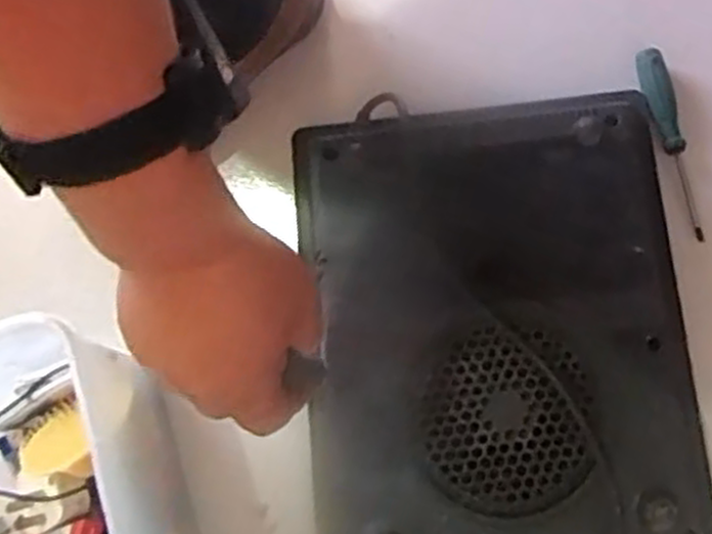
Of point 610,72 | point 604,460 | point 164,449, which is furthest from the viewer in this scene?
point 610,72

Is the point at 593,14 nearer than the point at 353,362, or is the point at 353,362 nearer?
the point at 353,362

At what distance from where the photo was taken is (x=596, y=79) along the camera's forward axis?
26.17 inches

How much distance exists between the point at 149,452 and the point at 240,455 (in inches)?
2.51

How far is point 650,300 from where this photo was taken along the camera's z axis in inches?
20.51

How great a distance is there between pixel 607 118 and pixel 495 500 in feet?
0.910

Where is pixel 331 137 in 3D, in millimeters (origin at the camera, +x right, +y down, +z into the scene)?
(-15, -95, 579)

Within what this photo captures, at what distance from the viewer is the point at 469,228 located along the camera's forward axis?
54.2 cm

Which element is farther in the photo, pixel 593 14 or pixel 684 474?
pixel 593 14

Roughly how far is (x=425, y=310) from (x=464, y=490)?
122 millimetres

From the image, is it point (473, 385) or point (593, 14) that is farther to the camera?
point (593, 14)

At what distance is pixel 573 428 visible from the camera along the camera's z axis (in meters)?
0.502

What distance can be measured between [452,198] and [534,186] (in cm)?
5.9

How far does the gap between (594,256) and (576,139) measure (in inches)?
3.39

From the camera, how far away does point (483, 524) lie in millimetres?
510

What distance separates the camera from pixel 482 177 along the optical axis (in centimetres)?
54.4

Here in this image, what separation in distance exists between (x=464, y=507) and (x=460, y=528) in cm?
1.3

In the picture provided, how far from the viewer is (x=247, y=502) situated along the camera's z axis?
58.5 centimetres

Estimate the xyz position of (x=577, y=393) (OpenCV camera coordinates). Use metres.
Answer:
(0.149, 0.085, 0.507)

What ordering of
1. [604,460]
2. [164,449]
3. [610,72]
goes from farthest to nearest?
[610,72], [164,449], [604,460]

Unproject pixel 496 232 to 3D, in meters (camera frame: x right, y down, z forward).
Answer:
(0.100, -0.024, 0.538)

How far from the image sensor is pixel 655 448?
0.499 m

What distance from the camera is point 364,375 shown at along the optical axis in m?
0.541
